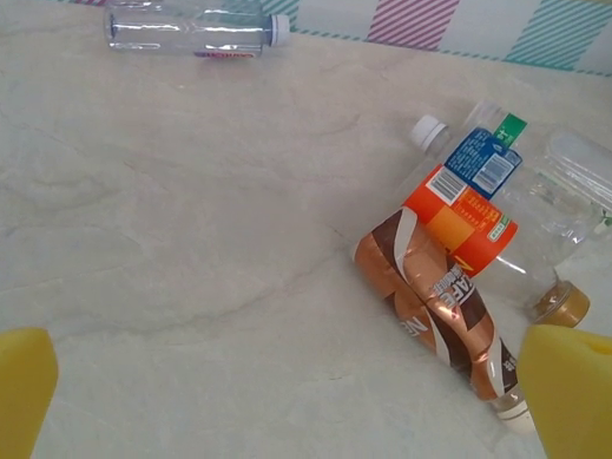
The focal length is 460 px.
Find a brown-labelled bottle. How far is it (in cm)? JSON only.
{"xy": [436, 301], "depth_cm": 30.6}
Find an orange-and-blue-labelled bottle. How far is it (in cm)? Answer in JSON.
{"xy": [466, 205], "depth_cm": 34.5}
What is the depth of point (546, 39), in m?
0.541
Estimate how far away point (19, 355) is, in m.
0.081
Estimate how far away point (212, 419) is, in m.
0.299
